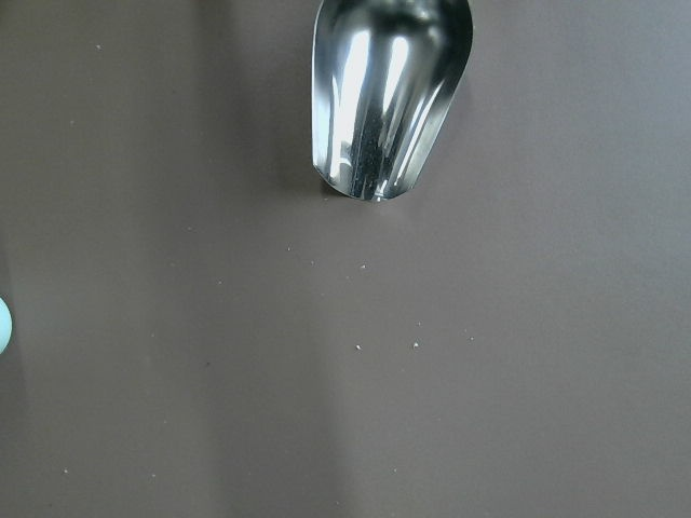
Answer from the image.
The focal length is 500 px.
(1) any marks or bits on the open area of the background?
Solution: Yes, there are small pale specks scattered across it.
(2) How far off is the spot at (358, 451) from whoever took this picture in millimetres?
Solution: 343
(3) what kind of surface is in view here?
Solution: It's a plain, flat, dull brownish-grey surface.
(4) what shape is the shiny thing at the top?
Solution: It's a curved, open trough that narrows toward its lower end.
